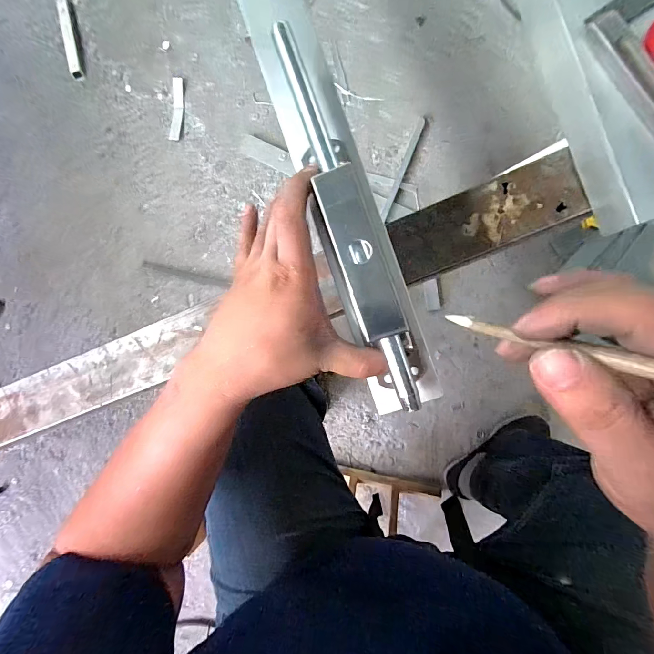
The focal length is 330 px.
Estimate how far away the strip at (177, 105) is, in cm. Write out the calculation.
Edge pixels: (179, 77), (175, 141)
Actual size ≈ 17.4 cm
Size in the image = √((179 − 175)² + (141 − 77)²) = 64 px
Depth = focal length × actual size ÷ size in the image = 330 × 17.4 ÷ 64 = 89.7 cm
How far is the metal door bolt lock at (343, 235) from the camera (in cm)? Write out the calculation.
Edge pixels: (274, 26), (411, 410)
Actual size ≈ 28.5 cm
Size in the image = √((411 − 274)² + (410 − 26)²) = 408 px
Depth = focal length × actual size ÷ size in the image = 330 × 28.5 ÷ 408 = 23.1 cm
